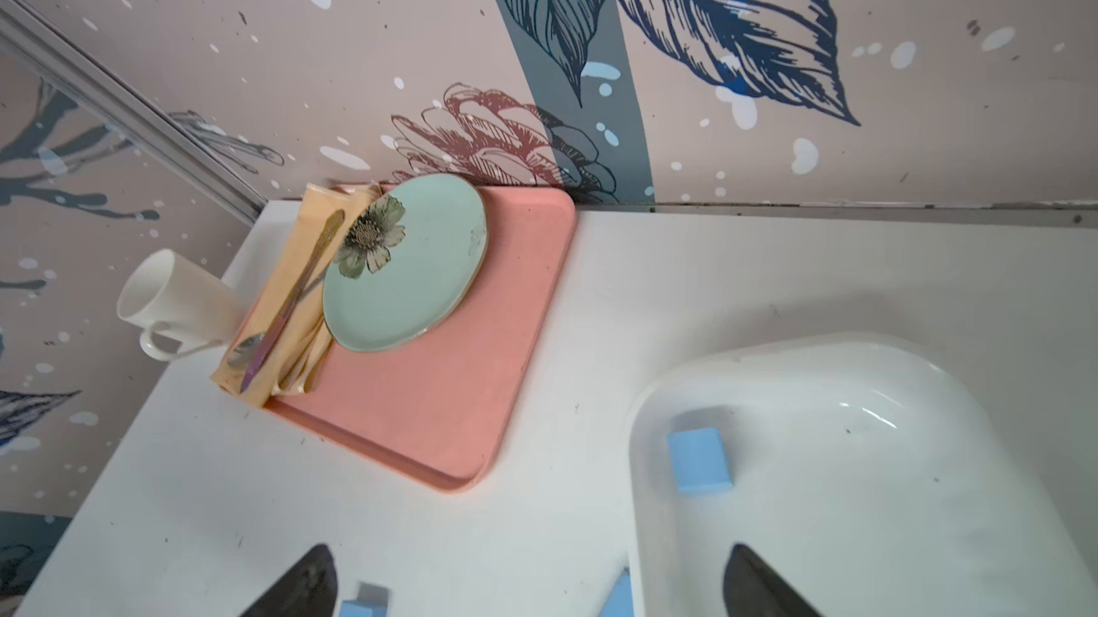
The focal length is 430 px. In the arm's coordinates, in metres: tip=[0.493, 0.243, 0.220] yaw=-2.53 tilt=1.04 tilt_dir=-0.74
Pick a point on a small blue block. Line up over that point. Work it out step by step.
Small blue block: at (698, 454)
Going straight down, the gripper lands at: (634, 585)
Offset right in the picture ≈ 0.039 m
Offset up in the picture ≈ 0.061 m
Picture right, in the arm's axes = (cos(yaw), sin(yaw)) = (cos(-2.53), sin(-2.53)) = (-0.819, -0.574)
Picture up, in the arm's axes = (-sin(yaw), cos(yaw)) = (0.574, -0.819)
Move = offset right · picture right + offset up · picture up = 0.039 · (-0.819, -0.574) + 0.061 · (0.574, -0.819) = (0.003, -0.072) m
Target = tip + move = (0.493, 0.243) + (0.003, -0.072) = (0.496, 0.171) m
Length of the move = √(0.003² + (-0.072)²) = 0.072 m
Lined up already (within 0.02 m)? 0.072 ≥ 0.02, so no
